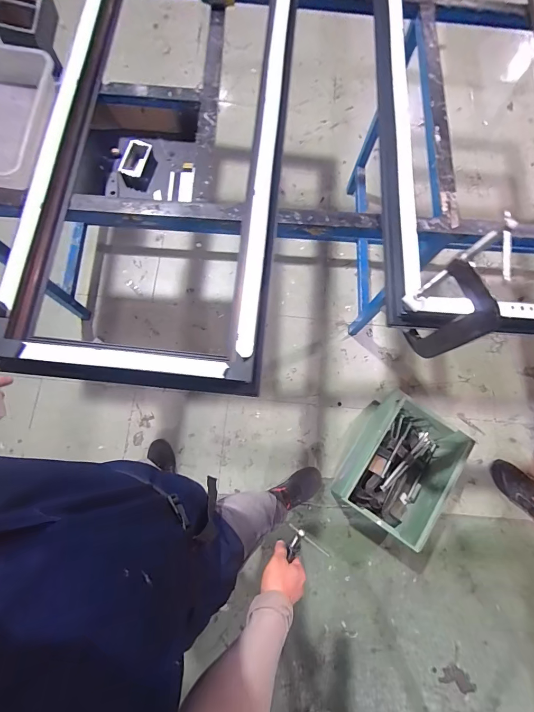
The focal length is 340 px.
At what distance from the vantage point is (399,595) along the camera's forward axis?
1.338m

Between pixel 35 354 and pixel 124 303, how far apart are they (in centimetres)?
95.5

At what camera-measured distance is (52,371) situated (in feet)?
2.186

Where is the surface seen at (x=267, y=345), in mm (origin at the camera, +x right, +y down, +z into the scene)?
(4, -46, 1531)

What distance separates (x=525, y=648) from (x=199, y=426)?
153.8 cm

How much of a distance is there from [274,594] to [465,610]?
1250mm

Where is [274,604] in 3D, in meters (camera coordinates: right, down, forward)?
(0.011, 0.380, 0.523)

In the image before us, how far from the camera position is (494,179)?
5.834 feet

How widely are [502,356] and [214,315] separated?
1330 mm

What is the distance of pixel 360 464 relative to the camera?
4.040 ft

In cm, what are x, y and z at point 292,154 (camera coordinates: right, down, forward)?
(12.8, -103.2, 175.4)

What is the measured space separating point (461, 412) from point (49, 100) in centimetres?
180.0

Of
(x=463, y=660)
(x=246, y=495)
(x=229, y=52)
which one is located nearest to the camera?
(x=246, y=495)

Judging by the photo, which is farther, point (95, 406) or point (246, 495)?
point (95, 406)

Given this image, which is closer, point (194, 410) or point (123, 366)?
point (123, 366)

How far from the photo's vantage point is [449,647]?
4.269 feet

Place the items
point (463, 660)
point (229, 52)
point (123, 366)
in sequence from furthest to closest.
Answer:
point (229, 52), point (463, 660), point (123, 366)

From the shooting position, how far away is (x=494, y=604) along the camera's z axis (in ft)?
4.382

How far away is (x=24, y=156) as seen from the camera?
34.54 inches

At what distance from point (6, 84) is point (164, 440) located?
1.183 m

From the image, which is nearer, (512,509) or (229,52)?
(512,509)

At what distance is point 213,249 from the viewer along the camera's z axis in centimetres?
165.0

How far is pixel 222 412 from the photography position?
148.4cm
